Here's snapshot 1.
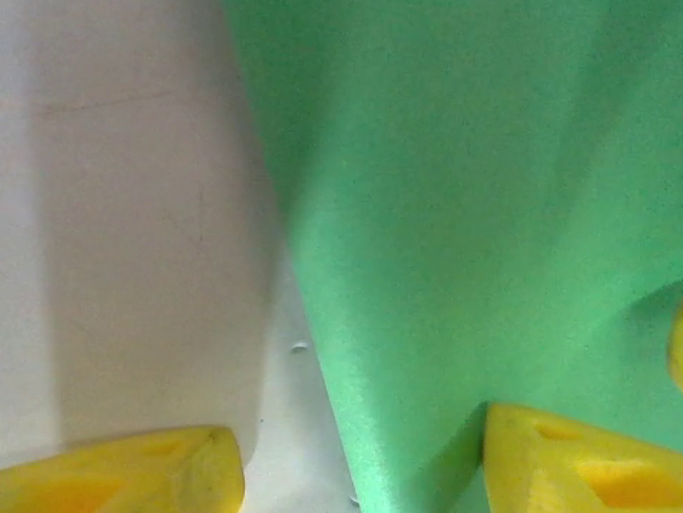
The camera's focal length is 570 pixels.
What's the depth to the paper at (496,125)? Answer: around 8.7 cm
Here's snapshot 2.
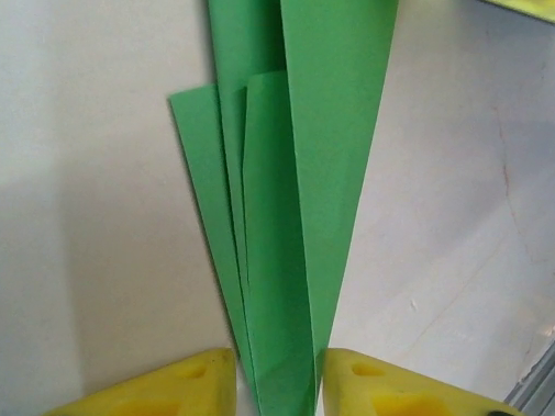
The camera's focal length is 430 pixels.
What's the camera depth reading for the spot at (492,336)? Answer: around 18.1 cm
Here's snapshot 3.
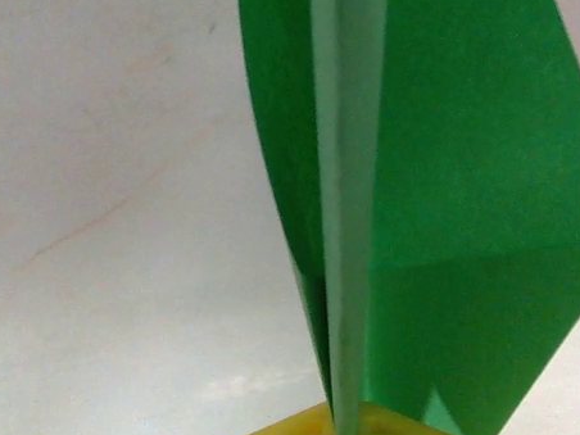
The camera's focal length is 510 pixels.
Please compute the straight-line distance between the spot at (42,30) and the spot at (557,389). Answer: around 14.9 cm
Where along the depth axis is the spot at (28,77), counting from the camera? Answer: around 11.1 cm
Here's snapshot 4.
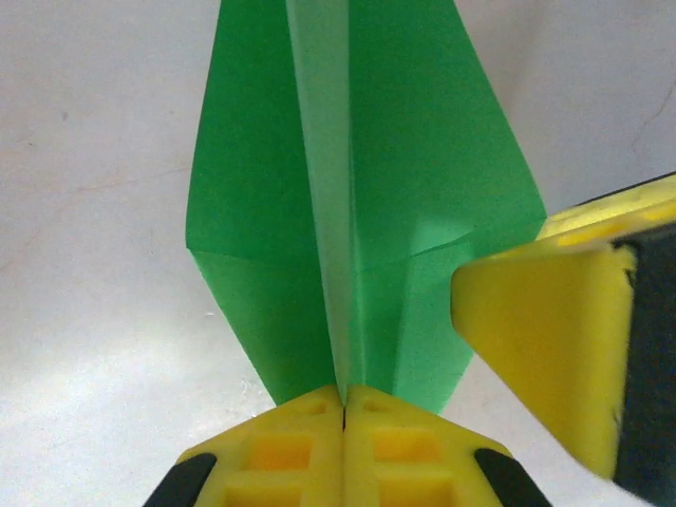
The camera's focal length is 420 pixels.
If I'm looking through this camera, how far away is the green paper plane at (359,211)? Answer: around 11.3 cm
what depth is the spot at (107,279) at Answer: around 11.6 cm
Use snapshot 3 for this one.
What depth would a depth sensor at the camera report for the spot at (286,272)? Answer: around 12.0 cm
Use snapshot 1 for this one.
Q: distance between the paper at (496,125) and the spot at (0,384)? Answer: around 8.0 cm
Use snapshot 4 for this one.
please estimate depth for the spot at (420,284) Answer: around 11.7 cm
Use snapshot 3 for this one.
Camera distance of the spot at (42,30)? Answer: around 10.9 cm
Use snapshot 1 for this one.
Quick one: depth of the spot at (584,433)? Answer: around 7.9 cm
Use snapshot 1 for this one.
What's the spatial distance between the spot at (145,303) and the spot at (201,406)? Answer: around 2.0 cm
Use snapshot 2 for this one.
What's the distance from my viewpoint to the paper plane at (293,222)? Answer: around 8.9 cm
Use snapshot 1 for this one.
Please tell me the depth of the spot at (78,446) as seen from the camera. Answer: around 8.3 cm
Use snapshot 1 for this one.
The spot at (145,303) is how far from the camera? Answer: around 7.8 cm
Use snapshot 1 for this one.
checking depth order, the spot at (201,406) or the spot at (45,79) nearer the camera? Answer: the spot at (45,79)
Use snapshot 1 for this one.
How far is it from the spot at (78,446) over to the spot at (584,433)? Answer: around 7.2 cm
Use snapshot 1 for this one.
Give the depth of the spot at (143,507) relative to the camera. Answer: around 6.6 cm
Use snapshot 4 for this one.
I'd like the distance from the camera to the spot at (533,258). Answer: around 6.4 cm
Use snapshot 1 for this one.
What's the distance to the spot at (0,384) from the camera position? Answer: around 7.6 cm
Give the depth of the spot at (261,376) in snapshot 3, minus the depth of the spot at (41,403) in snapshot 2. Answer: 5.6 cm
